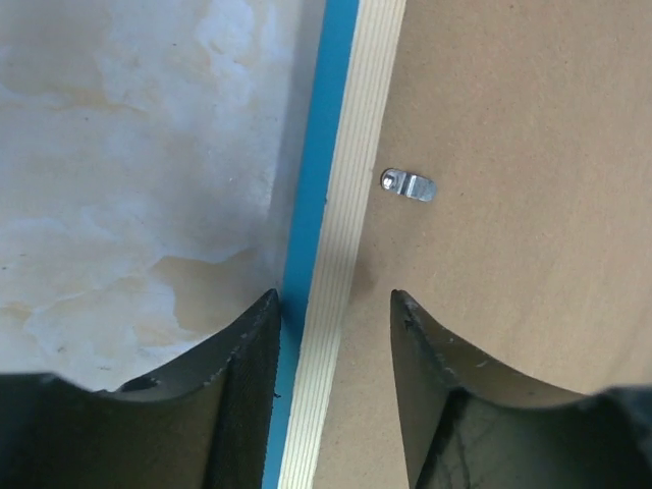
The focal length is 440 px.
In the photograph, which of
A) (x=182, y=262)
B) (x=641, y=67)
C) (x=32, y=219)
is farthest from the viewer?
(x=641, y=67)

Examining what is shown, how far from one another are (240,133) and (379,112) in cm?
4.2

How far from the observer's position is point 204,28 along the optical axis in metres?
0.118

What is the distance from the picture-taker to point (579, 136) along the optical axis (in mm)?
192

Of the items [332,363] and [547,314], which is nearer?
[332,363]

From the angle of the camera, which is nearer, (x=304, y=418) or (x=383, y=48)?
(x=383, y=48)

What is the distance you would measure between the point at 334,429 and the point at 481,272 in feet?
0.295

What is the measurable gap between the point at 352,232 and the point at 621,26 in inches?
6.02

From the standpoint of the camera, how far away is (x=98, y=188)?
11.8 cm

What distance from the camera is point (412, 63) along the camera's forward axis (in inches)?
5.60

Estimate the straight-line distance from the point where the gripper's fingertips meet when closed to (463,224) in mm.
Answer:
64

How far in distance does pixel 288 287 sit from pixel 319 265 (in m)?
0.017

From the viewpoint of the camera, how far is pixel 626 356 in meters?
0.281

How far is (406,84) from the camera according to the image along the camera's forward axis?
0.144m

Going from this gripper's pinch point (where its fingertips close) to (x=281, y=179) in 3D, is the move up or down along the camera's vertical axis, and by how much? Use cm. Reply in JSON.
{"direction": "up", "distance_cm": 4.0}

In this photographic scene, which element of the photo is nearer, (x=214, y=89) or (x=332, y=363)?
(x=214, y=89)

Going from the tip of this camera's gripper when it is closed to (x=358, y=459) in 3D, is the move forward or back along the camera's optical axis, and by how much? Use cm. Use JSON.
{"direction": "forward", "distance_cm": 4.1}

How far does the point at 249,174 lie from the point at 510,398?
0.098m

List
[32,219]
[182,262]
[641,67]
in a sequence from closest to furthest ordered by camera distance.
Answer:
[32,219] < [182,262] < [641,67]

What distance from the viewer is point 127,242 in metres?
0.125

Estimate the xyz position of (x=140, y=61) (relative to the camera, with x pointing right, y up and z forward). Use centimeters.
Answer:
(-4.8, 4.7, 11.3)

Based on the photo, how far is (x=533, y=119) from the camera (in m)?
0.175

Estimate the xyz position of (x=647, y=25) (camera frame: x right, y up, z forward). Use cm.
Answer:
(14.2, 9.7, 19.0)

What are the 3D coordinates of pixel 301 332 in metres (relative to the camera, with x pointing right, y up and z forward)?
(-0.008, -0.028, 0.142)

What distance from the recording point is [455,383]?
73 mm

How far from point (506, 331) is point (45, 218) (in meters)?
0.194

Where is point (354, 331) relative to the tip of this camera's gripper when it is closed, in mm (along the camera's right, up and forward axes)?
(7, -13, 16)
